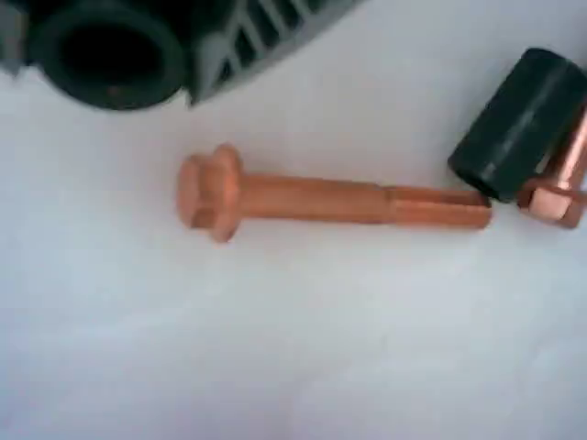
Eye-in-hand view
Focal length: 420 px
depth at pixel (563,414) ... 15.7 centimetres
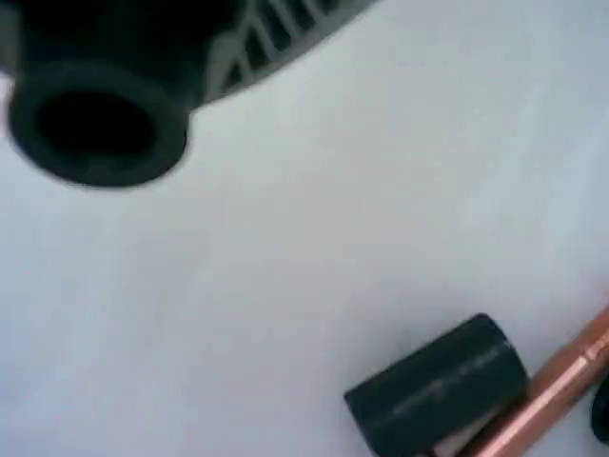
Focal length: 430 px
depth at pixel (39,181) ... 21.5 centimetres
